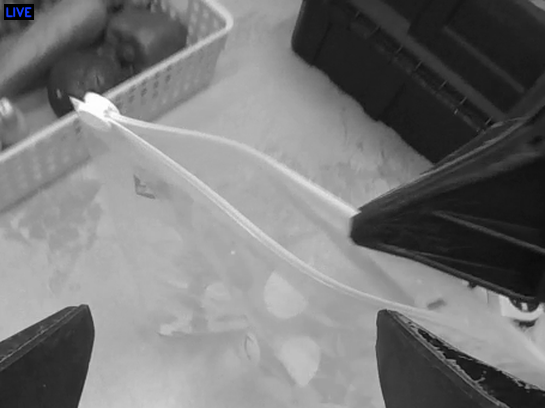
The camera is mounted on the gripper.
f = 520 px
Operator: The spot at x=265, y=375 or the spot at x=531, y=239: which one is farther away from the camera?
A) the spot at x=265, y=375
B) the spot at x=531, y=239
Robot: A)
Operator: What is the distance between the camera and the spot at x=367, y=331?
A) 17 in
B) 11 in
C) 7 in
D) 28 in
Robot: B)
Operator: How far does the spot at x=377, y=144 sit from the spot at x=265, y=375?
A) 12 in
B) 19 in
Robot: A)
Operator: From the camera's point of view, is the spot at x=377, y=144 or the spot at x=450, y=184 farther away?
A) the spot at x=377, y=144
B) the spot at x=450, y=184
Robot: A)
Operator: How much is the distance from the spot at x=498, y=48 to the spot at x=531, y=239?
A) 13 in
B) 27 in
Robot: A)
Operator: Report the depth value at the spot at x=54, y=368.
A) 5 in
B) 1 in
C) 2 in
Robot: A)
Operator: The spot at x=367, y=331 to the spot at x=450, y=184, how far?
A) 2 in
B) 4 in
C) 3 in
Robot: B)
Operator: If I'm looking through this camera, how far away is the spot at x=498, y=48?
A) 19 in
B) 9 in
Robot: A)
